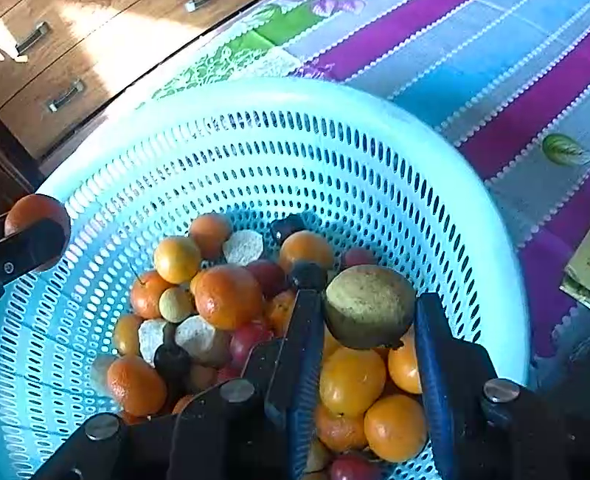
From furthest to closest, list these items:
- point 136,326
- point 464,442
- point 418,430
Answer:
point 136,326
point 418,430
point 464,442

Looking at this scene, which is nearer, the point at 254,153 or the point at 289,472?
the point at 289,472

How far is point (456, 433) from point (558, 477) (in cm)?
2.1

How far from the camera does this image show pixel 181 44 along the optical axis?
3.571 ft

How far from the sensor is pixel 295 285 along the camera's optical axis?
0.29 meters

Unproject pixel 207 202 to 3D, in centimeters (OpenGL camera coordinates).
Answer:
(-7.3, 3.0, -37.1)

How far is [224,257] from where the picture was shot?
1.138 ft

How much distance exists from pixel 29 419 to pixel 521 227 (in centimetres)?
39.1

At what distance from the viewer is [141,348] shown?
1.029ft

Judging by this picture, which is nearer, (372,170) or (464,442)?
(464,442)

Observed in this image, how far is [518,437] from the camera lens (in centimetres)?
6.3

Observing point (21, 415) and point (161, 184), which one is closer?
point (21, 415)

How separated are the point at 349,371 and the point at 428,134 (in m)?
0.14

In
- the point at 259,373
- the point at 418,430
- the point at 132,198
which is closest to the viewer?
the point at 259,373

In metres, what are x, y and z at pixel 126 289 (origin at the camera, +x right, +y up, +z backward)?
(-0.144, -0.043, -0.366)

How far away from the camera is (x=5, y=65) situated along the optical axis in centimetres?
84.1

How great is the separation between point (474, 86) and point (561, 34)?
0.14 meters

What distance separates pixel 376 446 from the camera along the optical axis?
22.6 centimetres

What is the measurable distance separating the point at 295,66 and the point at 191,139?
7.93 inches

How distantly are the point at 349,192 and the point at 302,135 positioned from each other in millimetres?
53

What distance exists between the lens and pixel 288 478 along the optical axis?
71 mm

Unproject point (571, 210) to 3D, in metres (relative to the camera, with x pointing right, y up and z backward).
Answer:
(0.215, 0.020, -0.308)

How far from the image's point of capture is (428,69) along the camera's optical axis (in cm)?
42.4
